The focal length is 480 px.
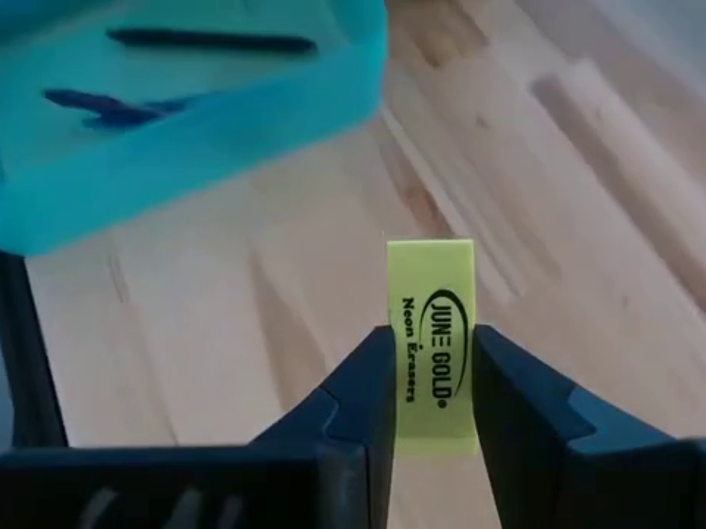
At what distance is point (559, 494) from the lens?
0.060 meters

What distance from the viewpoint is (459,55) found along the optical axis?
0.301 metres

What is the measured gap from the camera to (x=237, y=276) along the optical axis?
269 mm

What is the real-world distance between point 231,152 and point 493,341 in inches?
8.48

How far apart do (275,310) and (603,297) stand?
0.172 meters

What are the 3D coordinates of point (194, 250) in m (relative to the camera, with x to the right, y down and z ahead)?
(-0.089, -0.008, 0.279)

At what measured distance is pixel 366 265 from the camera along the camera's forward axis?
26.1cm

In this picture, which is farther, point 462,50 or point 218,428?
point 462,50

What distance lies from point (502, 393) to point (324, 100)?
0.216 m

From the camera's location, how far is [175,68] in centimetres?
32.9

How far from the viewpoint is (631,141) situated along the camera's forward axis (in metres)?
0.263

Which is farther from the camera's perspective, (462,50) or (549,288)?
(462,50)

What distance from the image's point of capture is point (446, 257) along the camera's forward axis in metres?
0.102

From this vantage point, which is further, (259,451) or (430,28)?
(430,28)

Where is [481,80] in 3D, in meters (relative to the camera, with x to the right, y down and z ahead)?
(0.081, -0.115, 0.292)

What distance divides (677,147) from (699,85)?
0.158 feet

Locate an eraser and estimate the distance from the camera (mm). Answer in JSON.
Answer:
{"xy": [430, 343], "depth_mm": 100}

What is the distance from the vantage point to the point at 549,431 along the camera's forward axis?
0.062 metres
